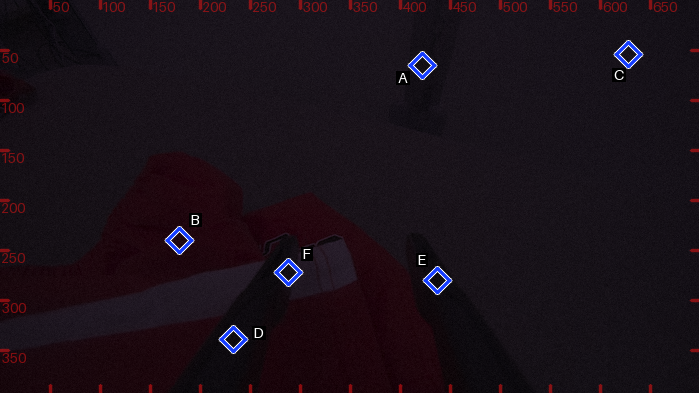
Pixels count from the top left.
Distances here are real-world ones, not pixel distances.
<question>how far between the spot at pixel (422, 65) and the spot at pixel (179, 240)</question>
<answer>About 48.5cm.</answer>
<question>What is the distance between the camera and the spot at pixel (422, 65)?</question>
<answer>About 48.3cm.</answer>
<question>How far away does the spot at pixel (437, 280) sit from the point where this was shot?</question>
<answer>About 8.1cm.</answer>
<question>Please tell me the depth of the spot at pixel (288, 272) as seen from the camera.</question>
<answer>About 8.9cm.</answer>
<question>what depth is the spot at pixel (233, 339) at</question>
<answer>About 6.2cm.</answer>
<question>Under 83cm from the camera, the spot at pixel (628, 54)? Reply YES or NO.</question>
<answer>YES.</answer>
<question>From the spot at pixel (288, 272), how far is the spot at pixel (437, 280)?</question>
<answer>About 4.7cm.</answer>
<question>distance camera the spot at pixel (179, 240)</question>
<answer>About 13.6cm.</answer>
